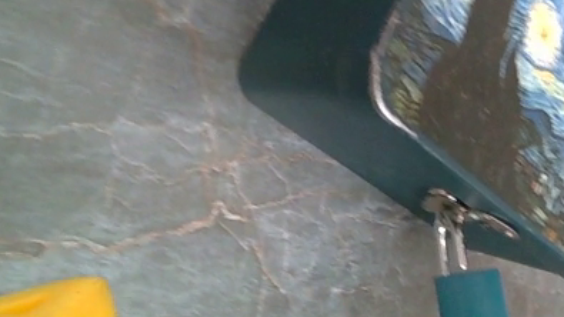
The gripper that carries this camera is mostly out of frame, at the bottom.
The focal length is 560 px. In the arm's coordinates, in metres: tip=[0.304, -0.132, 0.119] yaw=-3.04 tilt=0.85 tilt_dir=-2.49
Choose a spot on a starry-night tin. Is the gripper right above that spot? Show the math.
Starry-night tin: pixel (486, 39)
Where the gripper would land: (127, 202)
Offset right in the image ≈ 0.081 m
Offset up in the image ≈ 0.048 m
Image right, in the arm's axes = (cos(yaw), sin(yaw)) = (cos(-3.04), sin(-3.04)) = (-0.995, -0.101)
Image up, in the arm's axes = (-sin(yaw), cos(yaw)) = (0.101, -0.995)
Move = offset right · image right + offset up · image up = 0.081 · (-0.995, -0.101) + 0.048 · (0.101, -0.995) = (-0.076, -0.056) m
Target = tip + move = (0.304, -0.132) + (-0.076, -0.056) = (0.228, -0.188) m
Distance to move = √((-0.076)² + (-0.056)²) = 0.094 m
Lined up (within 0.02 m)? 0.094 ≥ 0.02, so no
